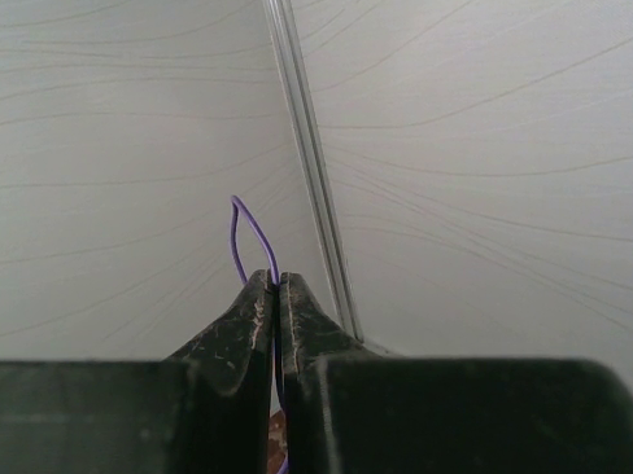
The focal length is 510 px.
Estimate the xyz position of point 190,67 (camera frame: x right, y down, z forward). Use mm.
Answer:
(-196, -263, 769)

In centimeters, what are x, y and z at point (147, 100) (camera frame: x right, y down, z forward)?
(-25.1, -20.3, 73.2)

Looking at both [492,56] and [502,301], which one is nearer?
[492,56]

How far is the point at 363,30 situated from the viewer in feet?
2.394

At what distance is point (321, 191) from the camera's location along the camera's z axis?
37.49 inches

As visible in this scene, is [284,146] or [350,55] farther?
[284,146]

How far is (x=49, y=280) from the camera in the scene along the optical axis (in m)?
0.681

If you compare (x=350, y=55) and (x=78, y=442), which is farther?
(x=350, y=55)

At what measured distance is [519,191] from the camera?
0.666m

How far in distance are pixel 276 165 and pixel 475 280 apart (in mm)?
382

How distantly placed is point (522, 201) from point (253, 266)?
458mm

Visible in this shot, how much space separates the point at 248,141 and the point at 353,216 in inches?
9.28

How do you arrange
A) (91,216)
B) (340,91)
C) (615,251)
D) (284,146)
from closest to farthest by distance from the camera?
(615,251) → (91,216) → (340,91) → (284,146)

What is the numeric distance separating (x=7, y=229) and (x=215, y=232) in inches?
12.26

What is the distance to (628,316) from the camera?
633 mm

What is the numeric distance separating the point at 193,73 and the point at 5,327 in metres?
0.455

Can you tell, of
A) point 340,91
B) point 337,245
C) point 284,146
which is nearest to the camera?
point 340,91

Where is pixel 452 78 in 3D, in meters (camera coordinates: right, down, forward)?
(0.175, -0.206, 0.663)

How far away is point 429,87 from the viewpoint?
0.692 meters

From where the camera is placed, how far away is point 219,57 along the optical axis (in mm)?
799

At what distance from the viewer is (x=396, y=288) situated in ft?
3.081

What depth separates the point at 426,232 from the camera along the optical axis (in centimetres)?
81.9

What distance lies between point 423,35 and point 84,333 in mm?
628
